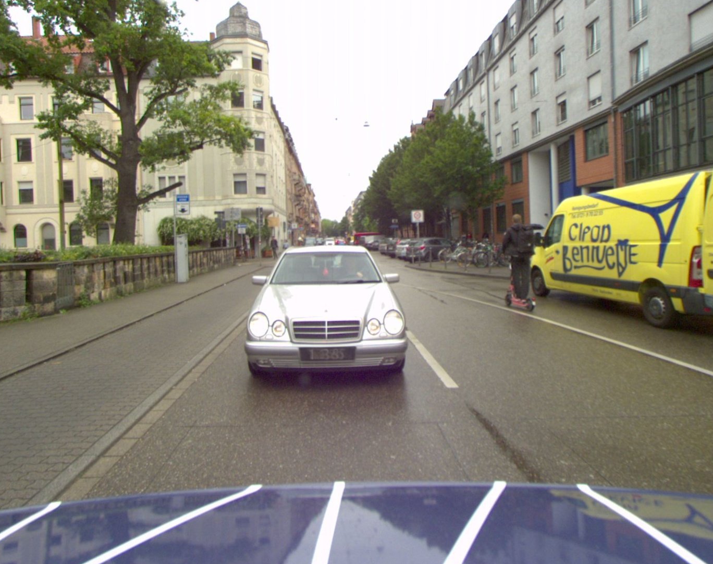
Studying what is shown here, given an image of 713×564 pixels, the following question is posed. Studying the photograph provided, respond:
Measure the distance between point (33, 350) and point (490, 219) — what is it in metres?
40.2

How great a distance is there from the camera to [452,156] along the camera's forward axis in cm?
3327

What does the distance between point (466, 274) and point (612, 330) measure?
10806mm

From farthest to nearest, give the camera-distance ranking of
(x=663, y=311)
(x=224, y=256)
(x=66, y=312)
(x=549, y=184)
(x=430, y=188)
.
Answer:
1. (x=430, y=188)
2. (x=549, y=184)
3. (x=224, y=256)
4. (x=66, y=312)
5. (x=663, y=311)

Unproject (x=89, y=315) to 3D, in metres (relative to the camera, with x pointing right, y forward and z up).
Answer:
(-5.92, 10.45, -0.72)

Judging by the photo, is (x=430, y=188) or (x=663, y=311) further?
(x=430, y=188)

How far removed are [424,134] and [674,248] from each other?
3797 cm

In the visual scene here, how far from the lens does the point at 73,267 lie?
10472mm

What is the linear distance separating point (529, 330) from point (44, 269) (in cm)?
1053

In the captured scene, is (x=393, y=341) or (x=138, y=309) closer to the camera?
(x=393, y=341)

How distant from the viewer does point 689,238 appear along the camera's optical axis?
23.3ft

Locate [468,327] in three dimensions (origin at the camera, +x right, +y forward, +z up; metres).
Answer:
(2.08, 8.95, -0.81)

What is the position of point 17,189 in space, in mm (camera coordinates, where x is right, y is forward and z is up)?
(-28836, 38947, 7877)

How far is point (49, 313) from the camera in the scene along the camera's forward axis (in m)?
9.48

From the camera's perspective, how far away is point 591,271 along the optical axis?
965 cm

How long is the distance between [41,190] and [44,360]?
40.3m

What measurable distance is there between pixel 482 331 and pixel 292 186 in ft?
218

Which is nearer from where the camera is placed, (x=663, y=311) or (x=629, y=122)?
(x=663, y=311)

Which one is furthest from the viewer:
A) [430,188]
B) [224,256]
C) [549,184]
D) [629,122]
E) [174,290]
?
[430,188]

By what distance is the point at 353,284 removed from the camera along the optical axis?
714 cm

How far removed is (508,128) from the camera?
36.9 metres

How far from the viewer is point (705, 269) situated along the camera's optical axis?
22.9ft

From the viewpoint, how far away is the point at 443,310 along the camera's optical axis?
10.9 m
